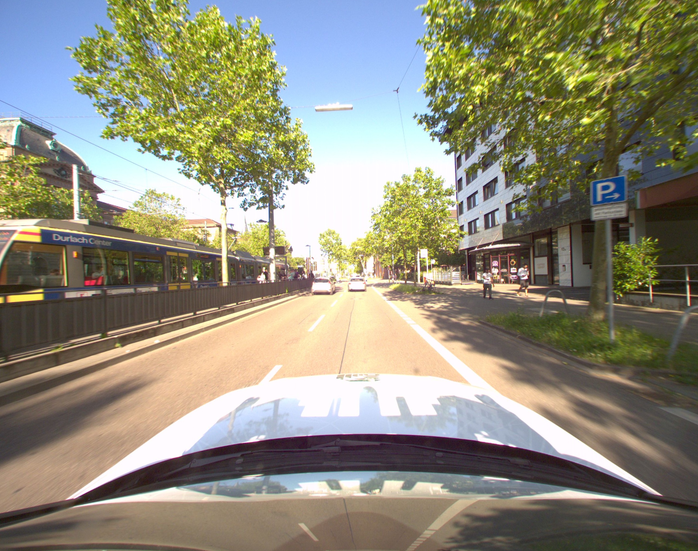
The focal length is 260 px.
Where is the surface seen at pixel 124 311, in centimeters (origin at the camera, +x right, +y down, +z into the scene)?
(-480, 76, 575)

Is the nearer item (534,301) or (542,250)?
(534,301)

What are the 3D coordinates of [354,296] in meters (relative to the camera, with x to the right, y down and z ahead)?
(0.48, 1.55, 20.11)

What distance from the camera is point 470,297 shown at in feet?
49.5

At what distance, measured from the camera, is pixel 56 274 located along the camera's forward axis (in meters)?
9.84

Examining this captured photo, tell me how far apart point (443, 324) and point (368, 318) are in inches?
105

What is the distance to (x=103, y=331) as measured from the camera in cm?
526

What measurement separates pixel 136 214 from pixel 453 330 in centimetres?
4048

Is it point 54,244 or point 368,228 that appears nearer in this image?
point 54,244

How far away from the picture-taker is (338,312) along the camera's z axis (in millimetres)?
11420

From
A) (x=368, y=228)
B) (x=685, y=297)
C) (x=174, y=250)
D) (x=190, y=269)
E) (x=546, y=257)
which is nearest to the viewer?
(x=685, y=297)

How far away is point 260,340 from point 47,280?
688 centimetres

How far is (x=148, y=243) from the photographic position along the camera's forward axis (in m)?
11.4

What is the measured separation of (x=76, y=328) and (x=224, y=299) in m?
5.20

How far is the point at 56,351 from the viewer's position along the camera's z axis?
4.44 meters

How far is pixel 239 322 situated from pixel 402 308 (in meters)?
7.02

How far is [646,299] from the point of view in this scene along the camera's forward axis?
29.2ft

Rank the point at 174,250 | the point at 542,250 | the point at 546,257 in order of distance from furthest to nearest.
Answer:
the point at 542,250, the point at 546,257, the point at 174,250

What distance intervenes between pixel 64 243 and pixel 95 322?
5146mm

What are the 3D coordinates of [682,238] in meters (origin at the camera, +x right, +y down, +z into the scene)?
(22.59, -2.49, 17.28)

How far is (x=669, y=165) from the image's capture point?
345 centimetres

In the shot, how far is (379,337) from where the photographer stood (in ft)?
21.6

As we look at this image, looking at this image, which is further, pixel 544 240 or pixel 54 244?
pixel 544 240
